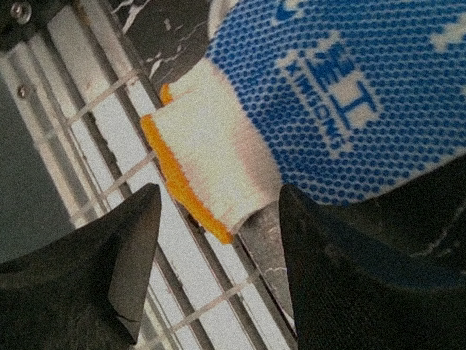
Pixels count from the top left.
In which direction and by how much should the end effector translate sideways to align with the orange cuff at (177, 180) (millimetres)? left by 22
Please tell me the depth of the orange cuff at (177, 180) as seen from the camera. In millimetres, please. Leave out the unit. 202
